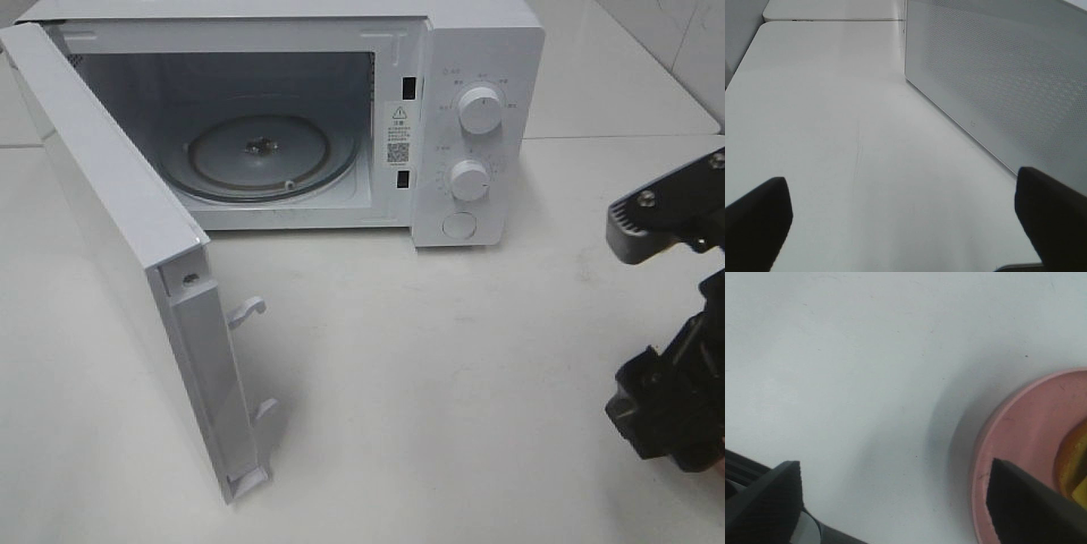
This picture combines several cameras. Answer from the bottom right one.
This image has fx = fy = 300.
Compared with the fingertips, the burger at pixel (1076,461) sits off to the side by 150 mm right.
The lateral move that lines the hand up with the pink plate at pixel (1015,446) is 111 mm right.
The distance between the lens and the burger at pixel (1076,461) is 246 mm.
